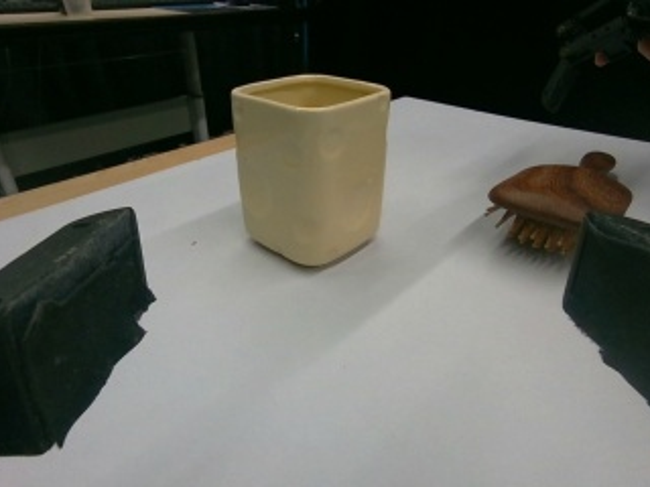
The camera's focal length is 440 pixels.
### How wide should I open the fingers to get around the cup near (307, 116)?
9.7 centimetres or so.

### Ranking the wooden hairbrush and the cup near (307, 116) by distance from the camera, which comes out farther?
The wooden hairbrush, it's more distant.

